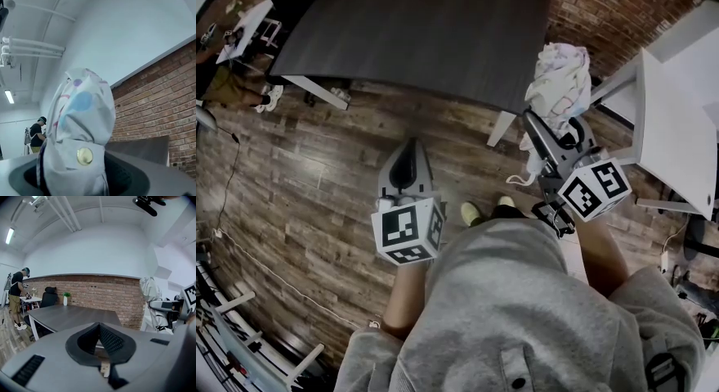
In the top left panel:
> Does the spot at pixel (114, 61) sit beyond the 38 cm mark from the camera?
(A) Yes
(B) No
A
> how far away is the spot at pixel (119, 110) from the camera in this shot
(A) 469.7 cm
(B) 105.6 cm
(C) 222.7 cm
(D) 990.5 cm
B
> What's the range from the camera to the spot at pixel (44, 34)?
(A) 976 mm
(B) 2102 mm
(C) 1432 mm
C
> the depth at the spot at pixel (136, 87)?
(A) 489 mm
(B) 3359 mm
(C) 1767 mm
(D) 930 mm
D
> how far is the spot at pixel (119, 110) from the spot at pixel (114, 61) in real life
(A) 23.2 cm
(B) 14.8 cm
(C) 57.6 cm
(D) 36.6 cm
C
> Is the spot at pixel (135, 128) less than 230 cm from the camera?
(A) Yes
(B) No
A
